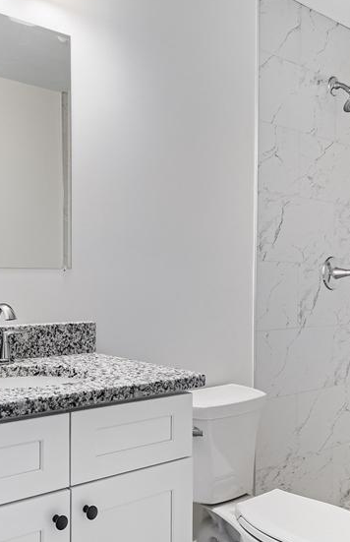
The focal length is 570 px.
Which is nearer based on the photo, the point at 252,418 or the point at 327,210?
the point at 252,418

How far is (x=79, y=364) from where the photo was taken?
1.58 meters

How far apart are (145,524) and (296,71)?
211cm

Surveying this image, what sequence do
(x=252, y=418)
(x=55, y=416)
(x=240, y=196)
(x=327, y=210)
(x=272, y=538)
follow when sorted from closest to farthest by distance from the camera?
(x=55, y=416)
(x=272, y=538)
(x=252, y=418)
(x=240, y=196)
(x=327, y=210)

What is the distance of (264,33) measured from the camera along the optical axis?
2.50m

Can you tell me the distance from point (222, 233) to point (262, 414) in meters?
0.81

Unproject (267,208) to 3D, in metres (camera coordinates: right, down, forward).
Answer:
(0.40, -0.27, 2.49)

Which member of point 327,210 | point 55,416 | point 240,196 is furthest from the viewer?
point 327,210

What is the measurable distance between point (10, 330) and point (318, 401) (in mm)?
1674

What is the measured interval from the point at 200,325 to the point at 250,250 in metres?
0.42

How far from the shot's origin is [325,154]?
281cm

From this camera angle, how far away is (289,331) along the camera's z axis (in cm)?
258

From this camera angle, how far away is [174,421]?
140cm

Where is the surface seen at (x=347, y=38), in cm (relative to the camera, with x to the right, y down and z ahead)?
(87, -117, 294)

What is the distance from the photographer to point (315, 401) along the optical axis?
8.90 feet

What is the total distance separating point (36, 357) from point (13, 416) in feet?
1.93

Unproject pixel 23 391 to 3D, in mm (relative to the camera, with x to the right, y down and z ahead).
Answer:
(-324, 258, 1192)

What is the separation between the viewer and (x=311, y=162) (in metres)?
2.72

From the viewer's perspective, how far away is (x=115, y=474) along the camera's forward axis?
1.28m

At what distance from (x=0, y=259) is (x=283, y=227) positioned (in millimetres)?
1352

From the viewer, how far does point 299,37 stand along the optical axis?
105 inches

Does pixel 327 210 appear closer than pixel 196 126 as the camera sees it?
No
